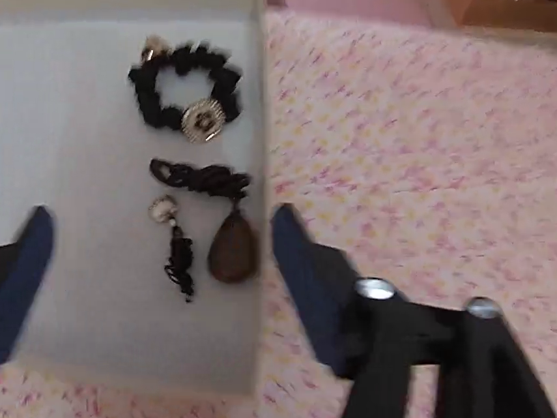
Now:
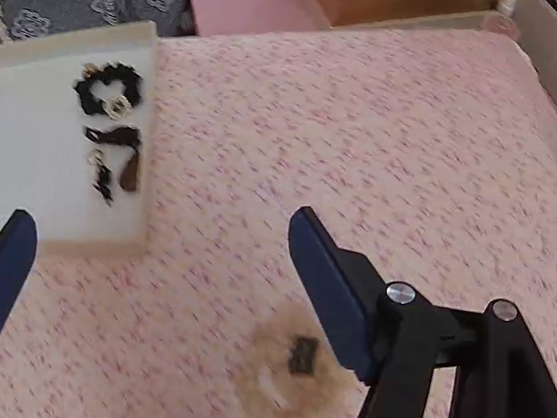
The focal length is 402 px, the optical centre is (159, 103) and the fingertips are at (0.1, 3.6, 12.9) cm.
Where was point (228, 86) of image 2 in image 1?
[365, 101]
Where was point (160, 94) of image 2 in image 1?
[266, 102]
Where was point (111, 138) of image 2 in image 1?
[192, 179]
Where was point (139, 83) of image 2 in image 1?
[236, 85]
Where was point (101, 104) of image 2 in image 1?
[175, 114]
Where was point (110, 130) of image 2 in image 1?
[191, 165]
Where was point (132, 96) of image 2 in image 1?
[226, 105]
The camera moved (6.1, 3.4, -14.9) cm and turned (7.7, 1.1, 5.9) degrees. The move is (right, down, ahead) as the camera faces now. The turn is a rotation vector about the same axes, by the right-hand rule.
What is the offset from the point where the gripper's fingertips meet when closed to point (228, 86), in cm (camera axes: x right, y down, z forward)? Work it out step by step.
In image 1: (365, 101)
Lens distortion: too large to triangulate
Depth: about 37.4 cm
Right of the camera = (x - centre x) * depth / focal length = (228 - 159) * 37.4 / 402 = 6.4 cm
Down from the camera = (y - centre y) * depth / focal length = (86 - 103) * 37.4 / 402 = -1.6 cm
Offset = (right, down, depth) - fingertips = (6.4, -1.6, 37.4) - (0.1, 3.6, 12.9) = (6.3, -5.2, 24.5) cm
Between the fingers? no
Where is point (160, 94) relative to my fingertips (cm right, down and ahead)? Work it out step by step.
In image 1: (266, 102)
Lens distortion: small
Corrected for the turn = (266, 102) rotated by (-7.7, -1.1, -5.9) degrees = (261, 145)
Disparity in x = 261 - 160 = 101 px
Pixels from centre = 261 - 159 = 102 px
Depth = (focal length * move right - pixels from centre * move ahead) / disparity = (402 * 6.1 - 102 * (-14.9)) / 101 = (2452.2 - (-1519.8)) / 101 = 3972 / 101 = 39.3 cm
Right of the camera = (x - centre x) * depth / focal length = (160 - 159) * 39.3 / 402 = 0.1 cm
Down from the camera = (y - centre y) * depth / focal length = (94 - 103) * 39.3 / 402 = -0.9 cm
Offset = (right, down, depth) - fingertips = (0.1, -0.9, 39.3) - (0.1, 3.6, 12.9) = (0.0, -4.5, 26.4) cm
Between the fingers? no
